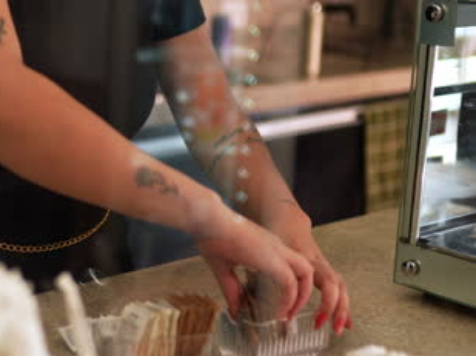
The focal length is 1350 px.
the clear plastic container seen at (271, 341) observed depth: 147.8 centimeters
